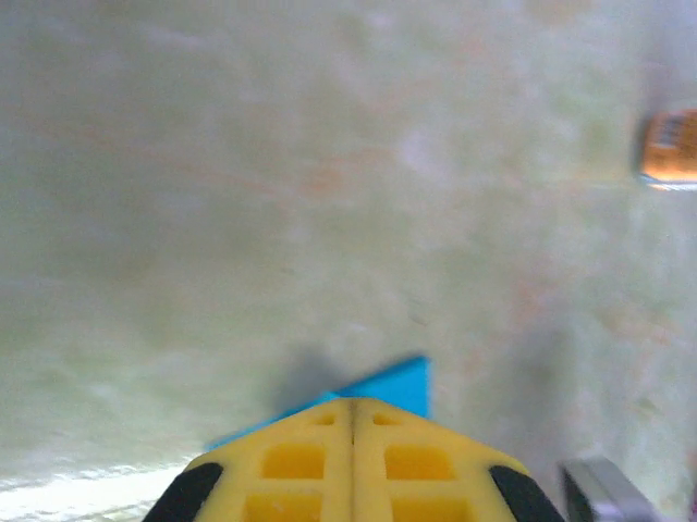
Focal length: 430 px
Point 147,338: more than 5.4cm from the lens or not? yes
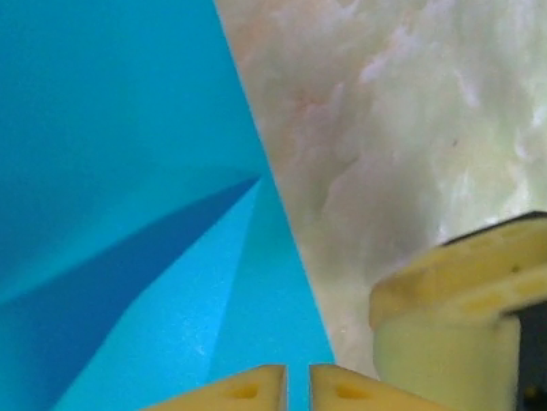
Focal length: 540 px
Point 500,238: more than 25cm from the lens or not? no
